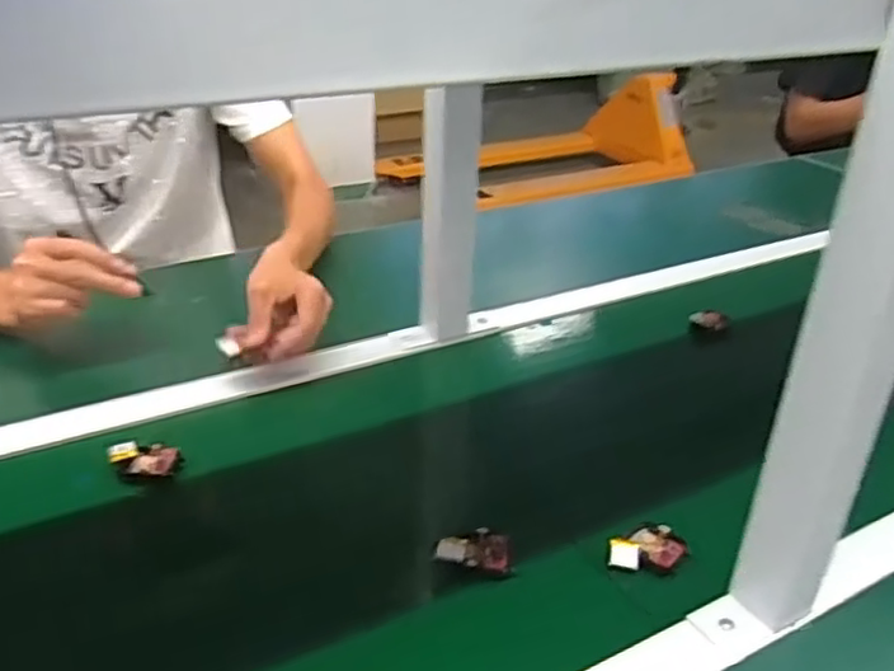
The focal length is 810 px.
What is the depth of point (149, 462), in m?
0.650
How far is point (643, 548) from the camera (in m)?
0.586
